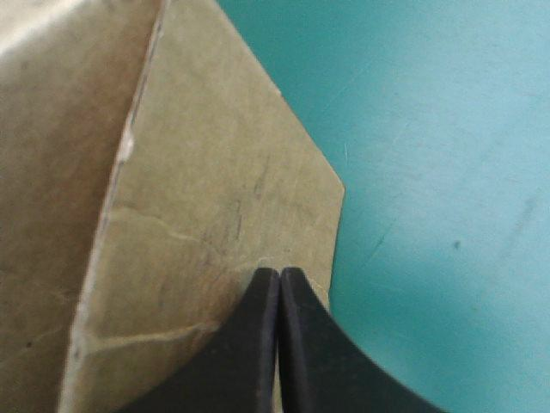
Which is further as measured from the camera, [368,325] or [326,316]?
[368,325]

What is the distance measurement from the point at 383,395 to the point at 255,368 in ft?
0.068

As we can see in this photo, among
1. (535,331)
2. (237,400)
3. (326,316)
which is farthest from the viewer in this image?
(535,331)

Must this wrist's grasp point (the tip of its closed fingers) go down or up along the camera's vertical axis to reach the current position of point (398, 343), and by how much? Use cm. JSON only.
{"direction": "down", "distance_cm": 4.8}

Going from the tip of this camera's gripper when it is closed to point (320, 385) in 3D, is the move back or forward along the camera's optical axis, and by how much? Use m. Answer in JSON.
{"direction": "back", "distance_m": 0.056}

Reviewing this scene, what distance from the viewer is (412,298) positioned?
0.220m

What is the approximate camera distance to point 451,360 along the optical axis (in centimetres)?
21.0

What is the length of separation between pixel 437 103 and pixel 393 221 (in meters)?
0.069

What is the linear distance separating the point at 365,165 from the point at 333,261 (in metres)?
0.057

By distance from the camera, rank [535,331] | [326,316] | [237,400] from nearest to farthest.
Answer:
[237,400]
[326,316]
[535,331]

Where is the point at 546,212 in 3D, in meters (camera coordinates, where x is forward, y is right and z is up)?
(0.208, 0.132, -0.012)

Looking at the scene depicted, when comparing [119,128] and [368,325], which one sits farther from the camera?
[368,325]

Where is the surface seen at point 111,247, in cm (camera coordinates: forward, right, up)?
(7.8, -3.0, -1.1)

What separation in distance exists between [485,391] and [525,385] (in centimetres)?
1.8

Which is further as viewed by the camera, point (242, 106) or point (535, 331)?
point (535, 331)

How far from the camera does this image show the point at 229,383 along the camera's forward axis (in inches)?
2.62

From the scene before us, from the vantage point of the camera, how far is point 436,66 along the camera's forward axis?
23.7cm

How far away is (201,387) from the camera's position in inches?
2.56

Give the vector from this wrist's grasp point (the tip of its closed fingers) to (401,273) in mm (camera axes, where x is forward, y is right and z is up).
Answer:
(102, 66, -13)

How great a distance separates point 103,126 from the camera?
0.079 metres

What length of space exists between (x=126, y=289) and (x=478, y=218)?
18.9cm

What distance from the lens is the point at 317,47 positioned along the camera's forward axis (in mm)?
261

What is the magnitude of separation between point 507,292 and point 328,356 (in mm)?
168

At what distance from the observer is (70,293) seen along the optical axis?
0.249 ft

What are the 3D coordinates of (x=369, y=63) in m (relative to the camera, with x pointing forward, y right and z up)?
(0.249, 0.056, 0.072)

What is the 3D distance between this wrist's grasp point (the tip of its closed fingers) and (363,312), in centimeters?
11.9

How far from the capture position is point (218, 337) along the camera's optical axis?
0.270 ft
